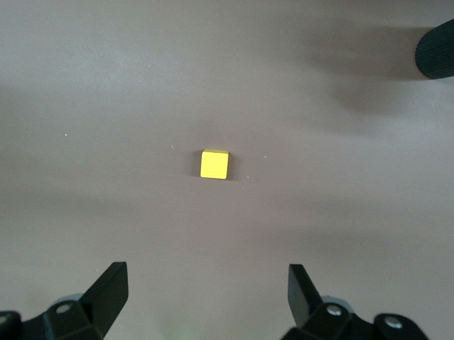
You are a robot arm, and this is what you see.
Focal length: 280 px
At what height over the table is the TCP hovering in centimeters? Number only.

41.3

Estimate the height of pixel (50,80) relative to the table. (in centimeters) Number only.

0.0

